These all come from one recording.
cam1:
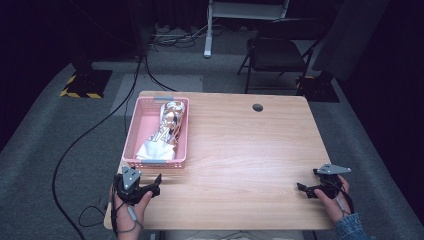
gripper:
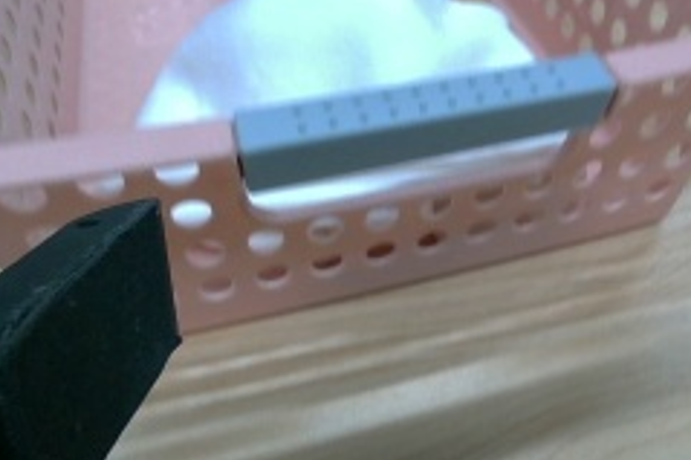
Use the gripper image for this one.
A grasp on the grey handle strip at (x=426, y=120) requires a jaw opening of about 1.4 centimeters.
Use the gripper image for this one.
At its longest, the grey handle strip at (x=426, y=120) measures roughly 7.8 centimeters.
